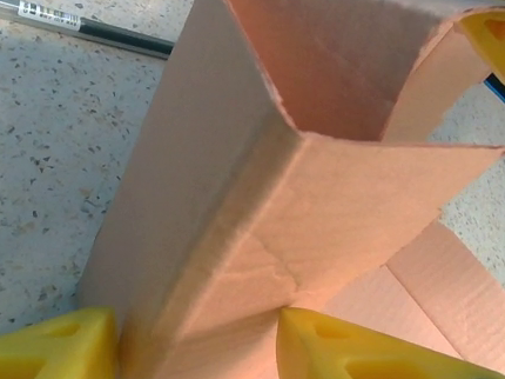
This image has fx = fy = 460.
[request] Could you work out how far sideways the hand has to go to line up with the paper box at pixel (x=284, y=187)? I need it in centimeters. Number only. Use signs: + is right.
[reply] +1.1
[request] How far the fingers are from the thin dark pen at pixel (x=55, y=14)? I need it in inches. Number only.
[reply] 5.9
